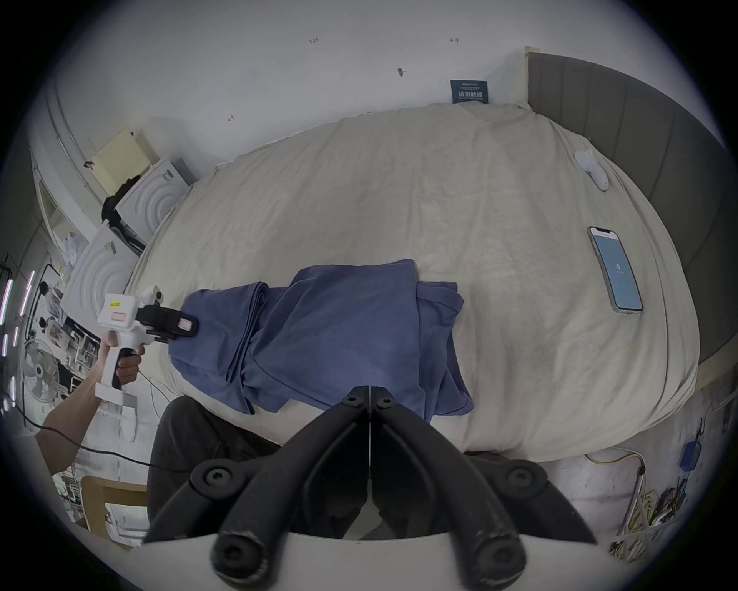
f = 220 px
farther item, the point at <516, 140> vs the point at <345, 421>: the point at <516, 140>
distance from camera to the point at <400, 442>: 7 cm
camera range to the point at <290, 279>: 31 cm
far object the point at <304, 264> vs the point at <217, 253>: the point at <217, 253>
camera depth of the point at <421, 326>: 22 cm
